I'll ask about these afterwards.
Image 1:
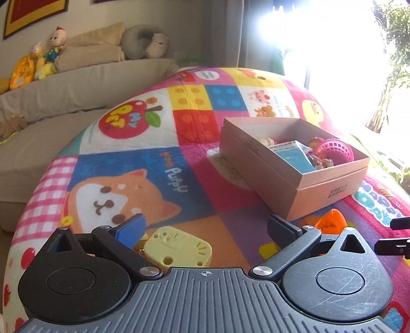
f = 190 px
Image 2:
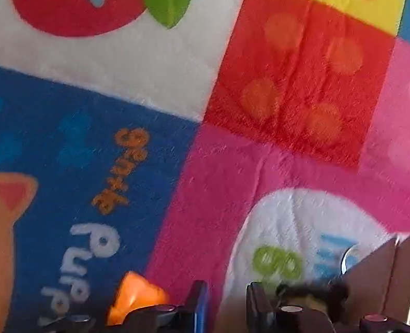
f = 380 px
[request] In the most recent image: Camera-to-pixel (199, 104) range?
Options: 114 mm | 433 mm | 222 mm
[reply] 222 mm
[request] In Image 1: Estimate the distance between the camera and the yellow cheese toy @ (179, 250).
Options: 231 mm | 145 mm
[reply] 145 mm
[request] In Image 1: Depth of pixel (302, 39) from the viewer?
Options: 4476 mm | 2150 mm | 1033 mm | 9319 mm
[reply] 2150 mm
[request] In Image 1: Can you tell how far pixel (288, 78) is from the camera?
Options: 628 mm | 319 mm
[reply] 628 mm
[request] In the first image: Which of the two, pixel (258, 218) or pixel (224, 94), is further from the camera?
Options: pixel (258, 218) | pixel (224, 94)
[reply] pixel (224, 94)
